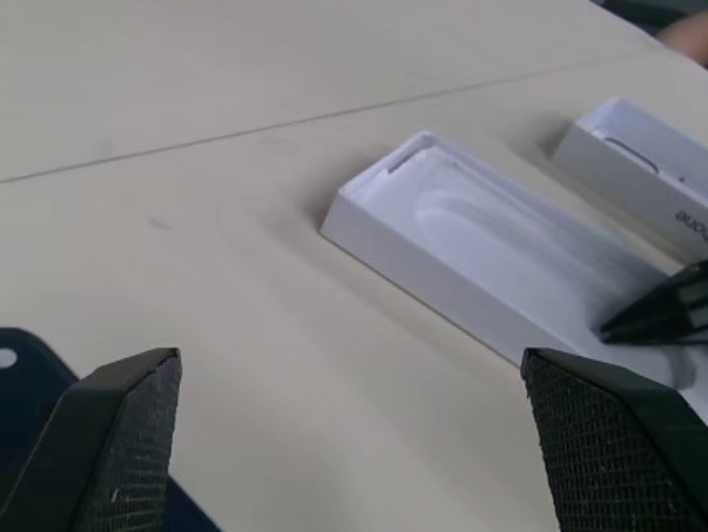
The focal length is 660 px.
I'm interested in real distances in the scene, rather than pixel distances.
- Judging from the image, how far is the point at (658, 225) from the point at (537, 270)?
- Close to 140 mm.
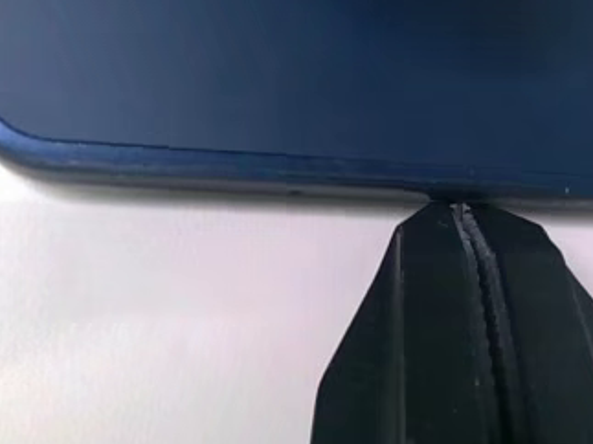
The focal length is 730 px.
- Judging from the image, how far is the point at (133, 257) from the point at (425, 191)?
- Close to 40 mm.
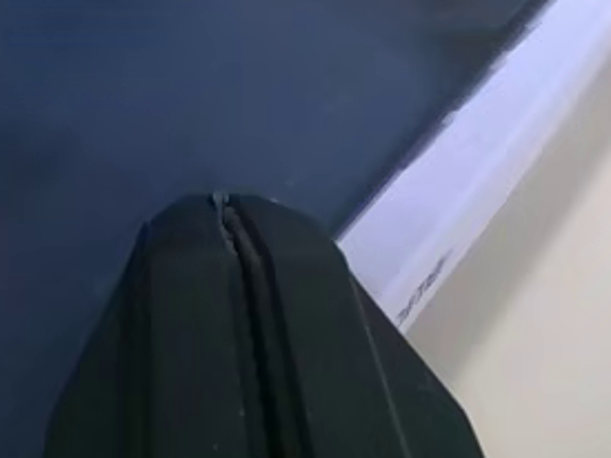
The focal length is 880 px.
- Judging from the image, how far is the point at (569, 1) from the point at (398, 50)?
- Close to 35 mm.
